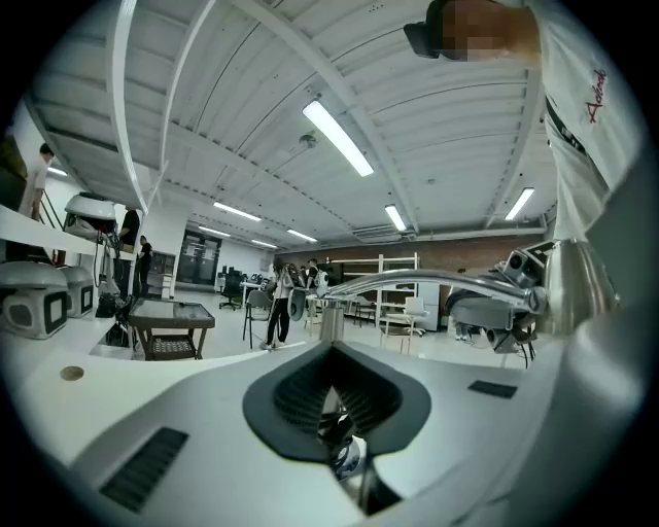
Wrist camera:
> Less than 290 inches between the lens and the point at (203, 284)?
yes
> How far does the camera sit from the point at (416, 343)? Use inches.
96 inches from the camera.
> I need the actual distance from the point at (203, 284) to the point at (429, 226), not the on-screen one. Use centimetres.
Somewhere around 725 centimetres.
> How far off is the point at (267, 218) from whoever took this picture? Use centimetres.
Maybe 455 centimetres.
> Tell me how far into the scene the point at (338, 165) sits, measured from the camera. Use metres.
Looks like 2.25 metres.
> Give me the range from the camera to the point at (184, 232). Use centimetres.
About 387 centimetres.
